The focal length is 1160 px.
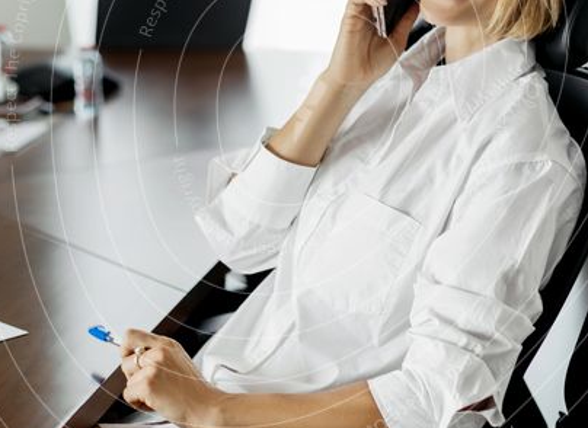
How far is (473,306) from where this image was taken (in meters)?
1.29

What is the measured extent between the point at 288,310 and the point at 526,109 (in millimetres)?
433

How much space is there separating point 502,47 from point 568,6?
10 centimetres

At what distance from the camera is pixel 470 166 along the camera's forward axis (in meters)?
1.41

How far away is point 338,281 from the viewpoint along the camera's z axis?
1.53m

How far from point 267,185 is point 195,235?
0.93 ft

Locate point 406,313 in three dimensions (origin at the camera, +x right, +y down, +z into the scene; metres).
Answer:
(0.14, 0.13, 1.48)

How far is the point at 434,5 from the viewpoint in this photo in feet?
5.00

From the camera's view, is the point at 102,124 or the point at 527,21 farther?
the point at 102,124

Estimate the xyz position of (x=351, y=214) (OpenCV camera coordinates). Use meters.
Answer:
(0.08, 0.00, 1.56)

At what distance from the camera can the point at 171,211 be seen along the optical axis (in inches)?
78.3

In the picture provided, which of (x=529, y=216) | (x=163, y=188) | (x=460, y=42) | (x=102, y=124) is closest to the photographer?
(x=529, y=216)

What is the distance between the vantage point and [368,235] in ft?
4.98

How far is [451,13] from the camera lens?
5.00 ft

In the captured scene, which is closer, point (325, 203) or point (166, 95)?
point (325, 203)

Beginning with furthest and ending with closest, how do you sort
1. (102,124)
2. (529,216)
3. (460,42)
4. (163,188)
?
1. (102,124)
2. (163,188)
3. (460,42)
4. (529,216)

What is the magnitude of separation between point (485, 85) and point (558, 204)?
0.22m

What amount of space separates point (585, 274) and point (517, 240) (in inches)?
92.1

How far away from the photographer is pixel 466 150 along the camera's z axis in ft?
4.70

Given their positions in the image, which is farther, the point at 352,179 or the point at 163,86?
the point at 163,86

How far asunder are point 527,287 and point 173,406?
1.40 feet

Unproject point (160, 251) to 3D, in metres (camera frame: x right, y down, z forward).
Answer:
(-0.21, 0.06, 1.82)

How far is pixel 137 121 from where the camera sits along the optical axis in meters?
2.53
